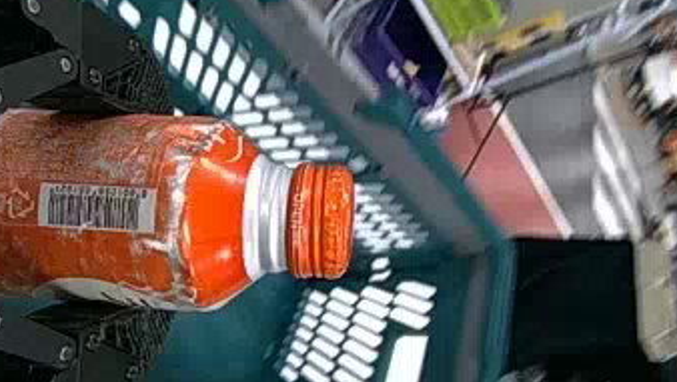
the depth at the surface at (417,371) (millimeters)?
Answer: Depth: 325 millimeters.
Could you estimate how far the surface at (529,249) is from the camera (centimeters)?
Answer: Looks like 231.0 centimeters.
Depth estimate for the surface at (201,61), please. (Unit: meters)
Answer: It's 0.282 meters away.
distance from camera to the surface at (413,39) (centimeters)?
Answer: Approximately 174.3 centimeters.
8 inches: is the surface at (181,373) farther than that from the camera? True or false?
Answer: true
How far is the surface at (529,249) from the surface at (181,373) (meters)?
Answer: approx 2.256 meters
